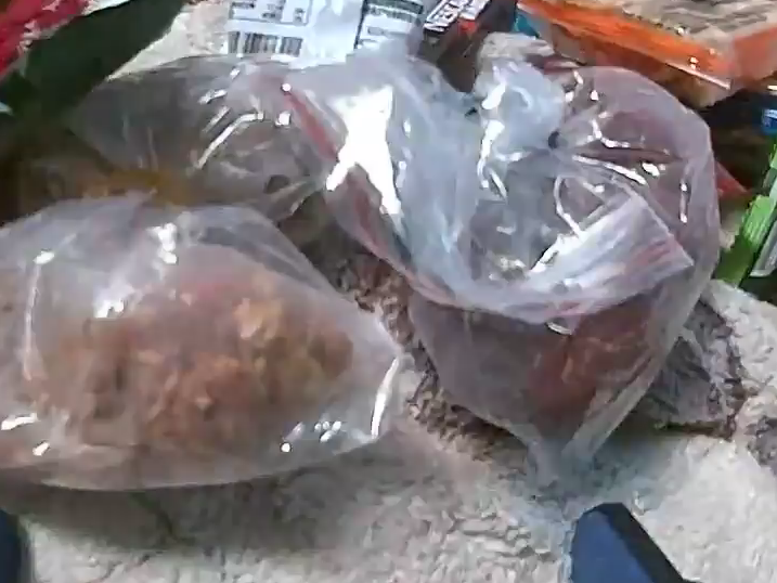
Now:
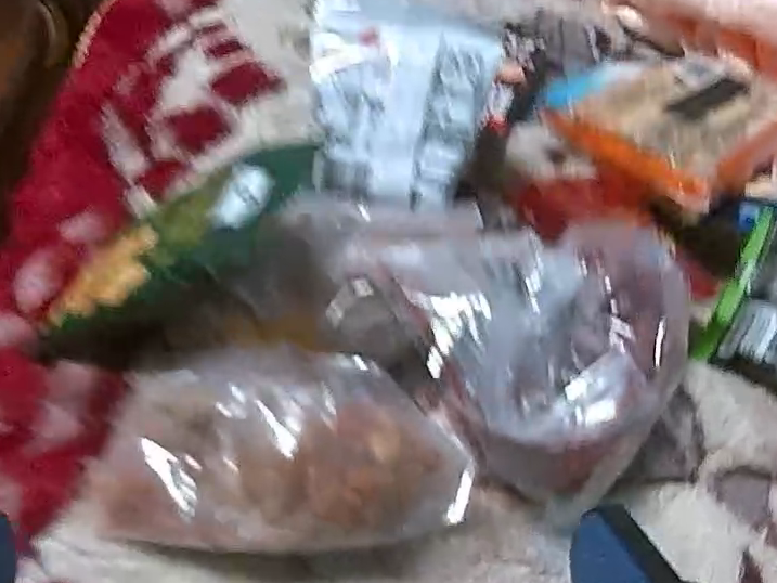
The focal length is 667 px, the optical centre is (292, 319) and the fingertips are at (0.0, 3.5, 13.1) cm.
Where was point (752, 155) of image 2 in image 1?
[774, 47]
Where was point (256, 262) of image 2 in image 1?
[103, 85]
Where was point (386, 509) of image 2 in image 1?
[254, 419]
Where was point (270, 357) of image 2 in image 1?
[110, 208]
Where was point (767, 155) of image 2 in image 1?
out of view
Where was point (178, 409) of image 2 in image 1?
out of view
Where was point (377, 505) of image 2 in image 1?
[239, 411]
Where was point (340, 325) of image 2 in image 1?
[230, 182]
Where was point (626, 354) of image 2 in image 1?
[639, 199]
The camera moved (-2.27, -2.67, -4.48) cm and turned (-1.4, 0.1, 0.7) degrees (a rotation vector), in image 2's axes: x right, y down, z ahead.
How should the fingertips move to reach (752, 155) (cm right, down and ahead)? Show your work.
In image 1: (774, 47)
Lens distortion: too large to triangulate
Depth ≈ 18.8 cm
Right of the camera ≈ 16.1 cm
Down from the camera ≈ -5.7 cm
Offset = (right, down, depth) - fingertips = (16.1, -5.7, 18.8) - (0.0, 3.5, 13.1) = (16.1, -9.2, 5.7) cm
Is that point where the fingertips would close? no
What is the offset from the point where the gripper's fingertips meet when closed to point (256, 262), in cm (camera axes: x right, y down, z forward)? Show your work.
In image 1: (103, 85)
Lens distortion: significant, but it mostly cancels in the depth
With the camera's turn undone = (103, 85) rotated by (1.4, -0.1, -0.7) degrees = (97, 69)
Shift in y = 69 - 262 = -193 px
Pixels from centre = 69 - 319 = -250 px
Depth = (focal length × move down - pixels from centre × move ahead) / shift = (667 × (-2.67) - (-250) × (-4.48)) / (-193) = (-1780.89 - 1120) / (-193) = -2900.89 / (-193) = 15.0 cm
Right of the camera = (x - centre x) × depth / focal length = (256 - 292) × 15.0 / 667 = -0.8 cm
Down from the camera = (y - centre y) × depth / focal length = (262 - 319) × 15.0 / 667 = -1.3 cm
Offset = (right, down, depth) - fingertips = (-0.8, -1.3, 15.0) - (0.0, 3.5, 13.1) = (-0.8, -4.8, 1.9) cm
Is that point where the fingertips would close? no
